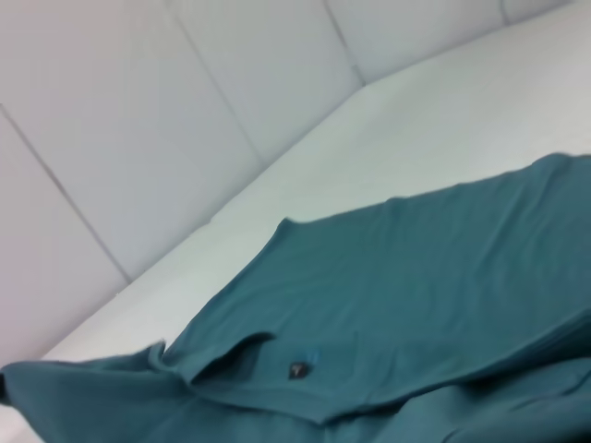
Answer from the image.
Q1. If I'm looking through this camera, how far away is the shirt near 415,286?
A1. about 0.462 meters

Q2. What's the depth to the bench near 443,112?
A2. about 0.870 meters

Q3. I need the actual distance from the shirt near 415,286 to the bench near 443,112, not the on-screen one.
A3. about 0.483 meters

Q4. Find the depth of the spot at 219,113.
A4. about 1.162 meters

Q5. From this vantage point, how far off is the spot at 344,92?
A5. about 1.400 meters

